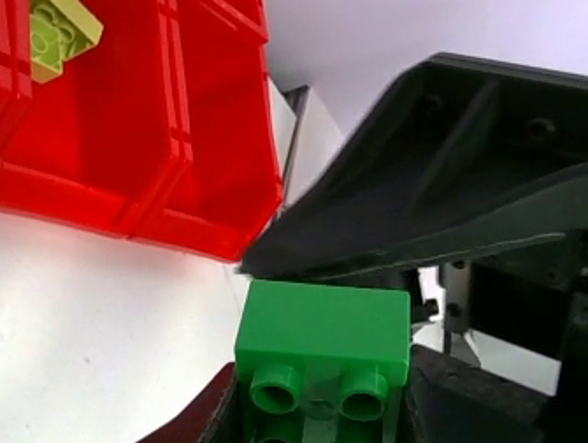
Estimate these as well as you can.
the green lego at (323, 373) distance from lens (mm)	120
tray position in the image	(146, 130)
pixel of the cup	Not visible.
